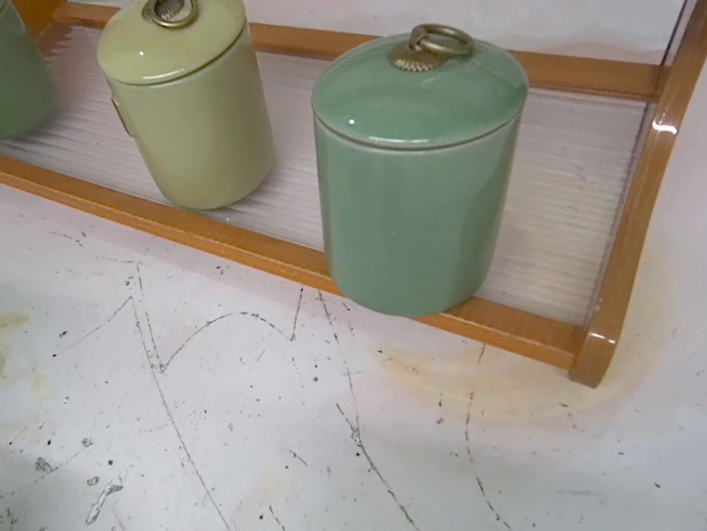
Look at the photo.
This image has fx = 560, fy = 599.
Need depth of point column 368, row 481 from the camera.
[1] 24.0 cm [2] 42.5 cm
[1]
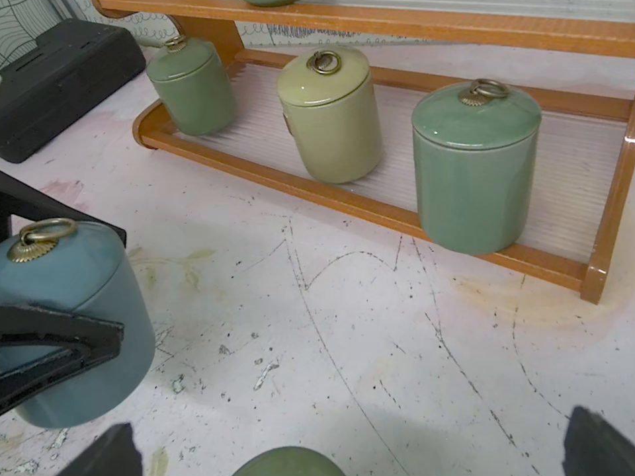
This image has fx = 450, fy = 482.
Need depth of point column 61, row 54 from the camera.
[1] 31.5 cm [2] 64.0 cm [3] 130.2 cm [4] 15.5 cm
[2]
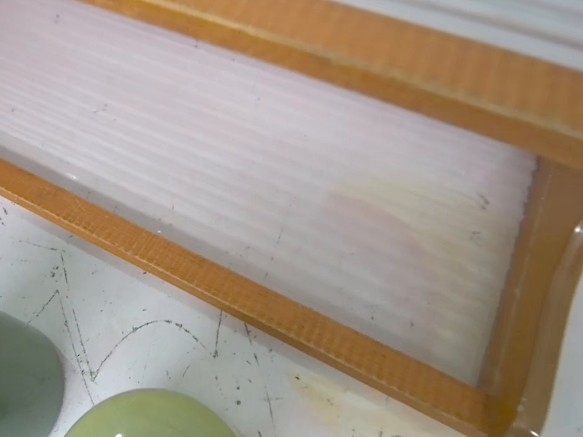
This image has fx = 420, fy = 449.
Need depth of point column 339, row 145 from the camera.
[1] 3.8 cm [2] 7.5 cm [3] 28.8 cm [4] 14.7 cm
[3]
